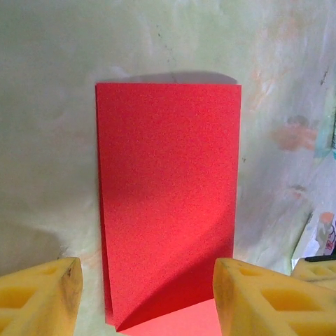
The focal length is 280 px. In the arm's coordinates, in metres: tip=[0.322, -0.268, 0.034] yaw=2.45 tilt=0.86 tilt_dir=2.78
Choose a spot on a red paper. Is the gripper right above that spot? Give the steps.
Red paper: pixel (166, 189)
Where the gripper would land: (112, 235)
Error right in the picture ≈ 0.028 m
Error up in the picture ≈ 0.013 m
Picture right, in the arm's axes = (cos(yaw), sin(yaw)) = (cos(2.45), sin(2.45)) = (-0.770, 0.638)
Picture up, in the arm's axes = (-sin(yaw), cos(yaw)) = (-0.638, -0.770)
Move = error right × picture right + error up × picture up = 0.028 × (-0.770, 0.638) + 0.013 × (-0.638, -0.770) = (-0.030, 0.008) m
Target = tip + move = (0.322, -0.268) + (-0.030, 0.008) = (0.292, -0.260) m
Distance to move = √((-0.030)² + 0.008²) = 0.031 m
Lined up (within 0.02 m)? 0.031 ≥ 0.02, so no
